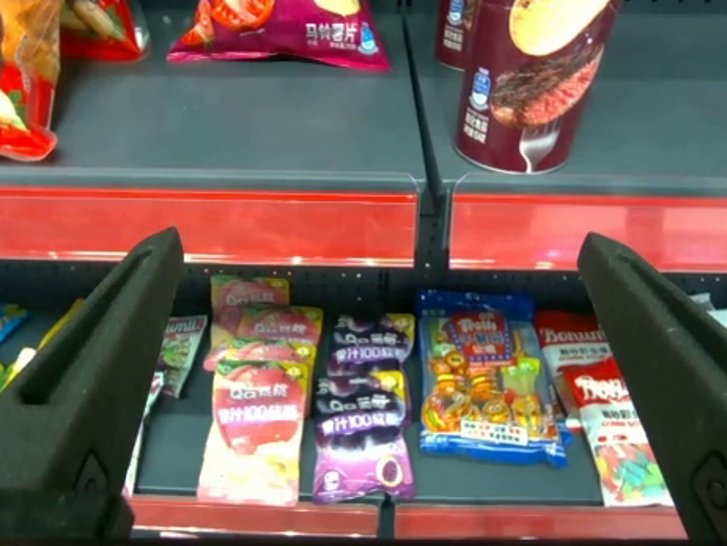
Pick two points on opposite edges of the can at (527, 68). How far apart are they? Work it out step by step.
Real size ≈ 6.1 cm
Endpoints: (468, 57), (592, 81)
Size in the image = √((592 − 468)² + (81 − 57)²) = 126 px
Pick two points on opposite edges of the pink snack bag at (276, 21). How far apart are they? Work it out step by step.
Real size ≈ 13.0 cm
Endpoints: (195, 18), (373, 25)
Size in the image = √((373 − 195)² + (25 − 18)²) = 178 px
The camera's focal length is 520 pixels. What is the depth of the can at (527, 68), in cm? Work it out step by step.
Distance = focal length × real size / size in the image = 520 × 6.1 / 126 = 25.2 cm
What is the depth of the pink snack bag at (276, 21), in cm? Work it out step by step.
Distance = focal length × real size / size in the image = 520 × 13.0 / 178 = 38.0 cm
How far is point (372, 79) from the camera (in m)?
0.375
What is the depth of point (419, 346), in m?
0.657
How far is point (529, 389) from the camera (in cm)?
61.2
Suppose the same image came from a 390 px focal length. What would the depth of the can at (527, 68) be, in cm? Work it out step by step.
Distance = focal length × real size / size in the image = 390 × 6.1 / 126 = 18.9 cm
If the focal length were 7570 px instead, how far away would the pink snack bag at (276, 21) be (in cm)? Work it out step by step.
Distance = focal length × real size / size in the image = 7570 × 13.0 / 178 = 552.9 cm
